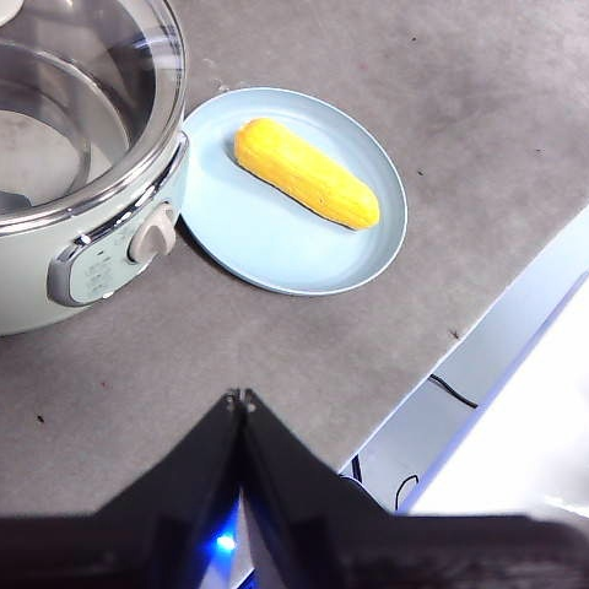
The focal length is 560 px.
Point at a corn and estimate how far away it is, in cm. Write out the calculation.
Location: (306, 174)
Edge pixels: (237, 130), (379, 219)
Size in the image = √((379 − 237)² + (219 − 130)²) = 168 px
Real size ≈ 13.7 cm
Depth = focal length × real size ÷ size in the image = 560 × 13.7 ÷ 168 = 45.7 cm
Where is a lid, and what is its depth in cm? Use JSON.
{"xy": [84, 85], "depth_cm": 39.6}
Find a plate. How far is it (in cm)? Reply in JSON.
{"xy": [268, 246], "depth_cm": 43.5}
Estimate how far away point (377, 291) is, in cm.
44.9
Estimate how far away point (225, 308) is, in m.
0.41
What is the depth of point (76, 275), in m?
0.29
